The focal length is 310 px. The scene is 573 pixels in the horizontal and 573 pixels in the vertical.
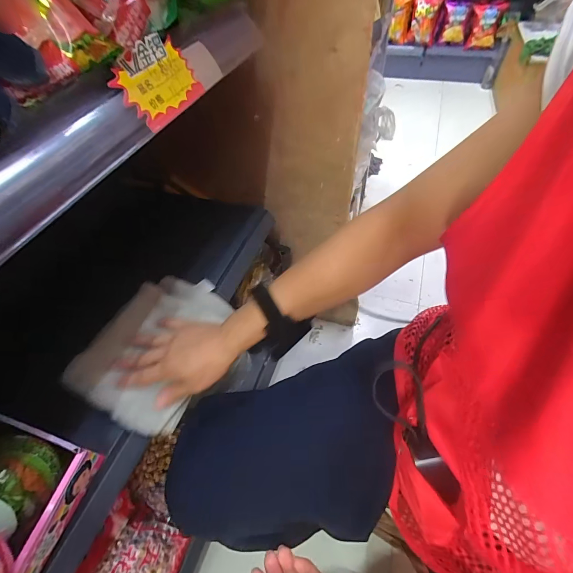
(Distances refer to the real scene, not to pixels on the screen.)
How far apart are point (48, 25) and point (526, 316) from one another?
0.353 m

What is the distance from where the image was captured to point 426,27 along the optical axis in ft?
6.958

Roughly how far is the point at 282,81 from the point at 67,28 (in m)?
0.319

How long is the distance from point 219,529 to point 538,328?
38.7cm

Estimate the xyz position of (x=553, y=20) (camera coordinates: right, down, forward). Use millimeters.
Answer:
(1432, -1426, 1677)

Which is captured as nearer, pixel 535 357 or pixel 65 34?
pixel 535 357

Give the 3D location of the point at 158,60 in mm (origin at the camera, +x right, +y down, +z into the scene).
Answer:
(-111, -196, 271)

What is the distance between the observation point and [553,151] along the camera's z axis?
171mm

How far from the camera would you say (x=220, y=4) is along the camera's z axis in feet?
1.117

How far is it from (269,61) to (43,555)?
0.616m

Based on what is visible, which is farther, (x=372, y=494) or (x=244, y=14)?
(x=244, y=14)

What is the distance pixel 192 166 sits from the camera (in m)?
0.604

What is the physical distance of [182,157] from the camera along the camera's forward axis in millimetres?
587

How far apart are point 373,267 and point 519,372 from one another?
6.82 inches

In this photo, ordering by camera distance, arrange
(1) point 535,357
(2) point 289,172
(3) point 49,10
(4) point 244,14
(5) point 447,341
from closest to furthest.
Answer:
(1) point 535,357
(3) point 49,10
(5) point 447,341
(4) point 244,14
(2) point 289,172

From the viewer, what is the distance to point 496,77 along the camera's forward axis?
213.4 centimetres

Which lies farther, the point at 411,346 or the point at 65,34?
the point at 411,346

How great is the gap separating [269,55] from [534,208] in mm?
401

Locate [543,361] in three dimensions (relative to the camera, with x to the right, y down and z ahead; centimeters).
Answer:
(14.4, 4.2, 17.5)

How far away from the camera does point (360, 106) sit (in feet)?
1.582

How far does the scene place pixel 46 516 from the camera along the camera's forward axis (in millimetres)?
284

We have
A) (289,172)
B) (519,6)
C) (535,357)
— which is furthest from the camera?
(519,6)

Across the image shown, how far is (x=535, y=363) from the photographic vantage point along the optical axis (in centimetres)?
17.8
